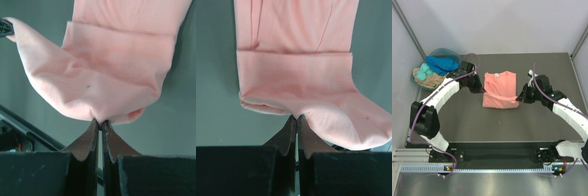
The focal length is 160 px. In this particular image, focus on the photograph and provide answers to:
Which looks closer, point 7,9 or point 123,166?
point 123,166

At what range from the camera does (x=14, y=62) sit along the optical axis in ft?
1.618

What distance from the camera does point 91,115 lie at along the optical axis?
135 millimetres

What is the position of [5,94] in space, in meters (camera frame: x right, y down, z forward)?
(-0.319, -0.010, 0.559)

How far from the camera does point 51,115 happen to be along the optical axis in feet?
1.410

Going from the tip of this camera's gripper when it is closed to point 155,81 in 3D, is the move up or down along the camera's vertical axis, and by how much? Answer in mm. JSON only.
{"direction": "up", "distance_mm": 44}

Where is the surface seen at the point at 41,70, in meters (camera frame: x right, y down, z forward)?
(-0.065, -0.031, 0.185)

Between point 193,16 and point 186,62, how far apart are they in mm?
63

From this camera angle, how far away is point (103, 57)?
0.279 meters

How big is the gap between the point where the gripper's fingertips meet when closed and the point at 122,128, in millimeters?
172

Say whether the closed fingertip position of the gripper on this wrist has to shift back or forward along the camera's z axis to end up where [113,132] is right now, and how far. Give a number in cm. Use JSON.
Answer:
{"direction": "back", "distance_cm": 4.5}

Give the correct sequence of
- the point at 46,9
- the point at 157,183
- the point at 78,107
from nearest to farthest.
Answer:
the point at 157,183, the point at 78,107, the point at 46,9

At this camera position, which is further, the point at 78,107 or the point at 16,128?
the point at 16,128

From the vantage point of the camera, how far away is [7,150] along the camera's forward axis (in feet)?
1.676

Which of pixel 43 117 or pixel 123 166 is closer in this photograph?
pixel 123 166

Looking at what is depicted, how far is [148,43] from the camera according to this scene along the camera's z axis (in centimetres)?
23.8

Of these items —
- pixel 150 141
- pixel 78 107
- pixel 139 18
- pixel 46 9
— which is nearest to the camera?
pixel 78 107

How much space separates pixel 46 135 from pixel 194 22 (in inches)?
16.91

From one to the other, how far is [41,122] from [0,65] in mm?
256

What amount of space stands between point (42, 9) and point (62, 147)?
1.144ft

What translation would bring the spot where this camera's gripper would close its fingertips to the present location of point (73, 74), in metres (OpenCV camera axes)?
(-0.031, -0.049, 0.042)

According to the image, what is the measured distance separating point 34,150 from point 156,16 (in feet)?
1.583

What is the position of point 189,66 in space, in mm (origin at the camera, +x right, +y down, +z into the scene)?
(134, -47, 229)

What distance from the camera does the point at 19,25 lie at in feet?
0.704

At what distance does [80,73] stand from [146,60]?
10.7 centimetres

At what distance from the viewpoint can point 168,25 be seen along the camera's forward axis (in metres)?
0.227

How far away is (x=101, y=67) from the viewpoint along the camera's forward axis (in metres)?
0.269
